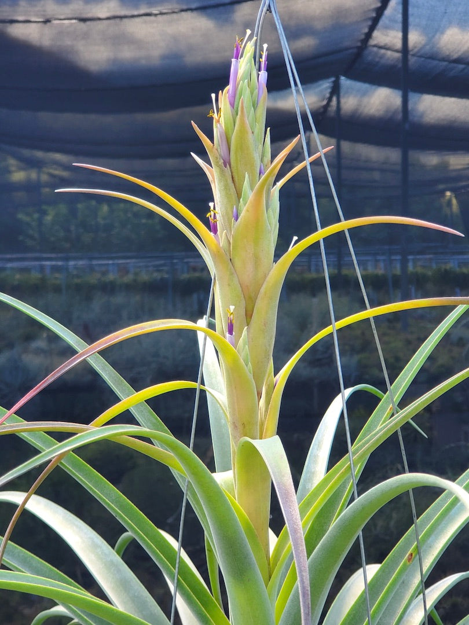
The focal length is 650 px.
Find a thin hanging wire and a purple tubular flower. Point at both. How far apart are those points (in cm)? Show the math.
Thin hanging wire: at (366, 303), depth ≈ 46.5 cm
Purple tubular flower: at (234, 73), depth ≈ 44.0 cm
Offset across the image ≈ 18.2 cm
Depth offset = 46.5 − 44.0 = 2.5 cm
Distance = √(offset across the image² + depth offset²) = √(18.2² + 2.5²) = 18.4 cm
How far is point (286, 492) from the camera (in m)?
0.342
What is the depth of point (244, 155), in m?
0.446
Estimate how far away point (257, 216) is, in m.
0.432
